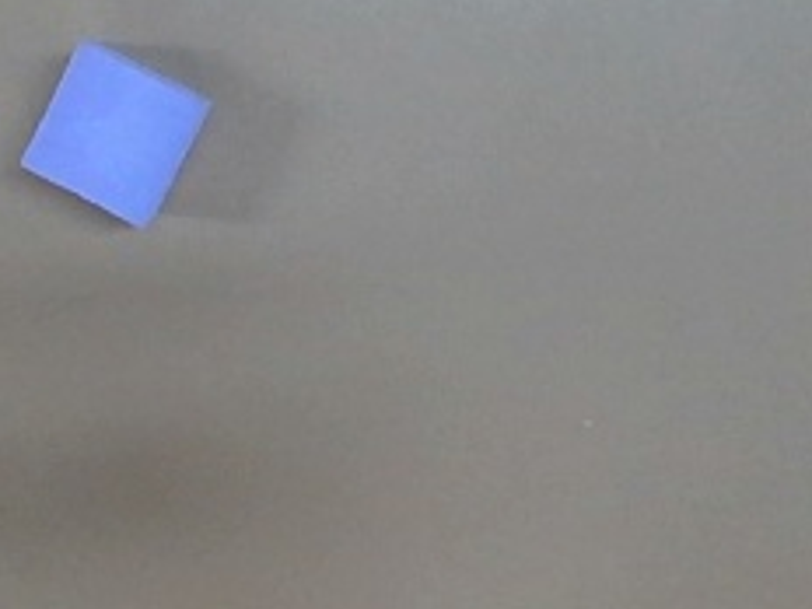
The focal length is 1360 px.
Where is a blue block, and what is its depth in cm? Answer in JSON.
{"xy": [113, 141], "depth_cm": 57.4}
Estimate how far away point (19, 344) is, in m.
0.65
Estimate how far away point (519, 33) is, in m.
0.62
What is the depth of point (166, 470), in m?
0.66
